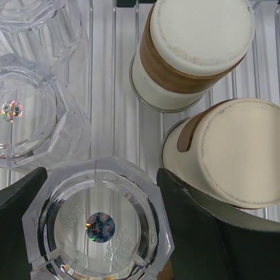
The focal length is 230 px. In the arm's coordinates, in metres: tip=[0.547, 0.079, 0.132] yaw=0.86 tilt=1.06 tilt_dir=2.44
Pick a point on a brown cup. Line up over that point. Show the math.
Brown cup: pixel (193, 52)
Where the gripper would land: (106, 177)
Offset right in the picture ≈ 0.055 m
Offset up in the picture ≈ 0.071 m
Picture right, in the arm's axes = (cos(yaw), sin(yaw)) = (cos(0.86), sin(0.86)) = (0.652, 0.758)
Picture up, in the arm's axes = (-sin(yaw), cos(yaw)) = (-0.758, 0.652)
Move = offset right × picture right + offset up × picture up = 0.055 × (0.652, 0.758) + 0.071 × (-0.758, 0.652) = (-0.018, 0.088) m
Target = tip + move = (0.547, 0.079) + (-0.018, 0.088) = (0.529, 0.167) m
Distance to move = √((-0.018)² + 0.088²) = 0.090 m
Lined up already (within 0.02 m)? 0.090 ≥ 0.02, so no
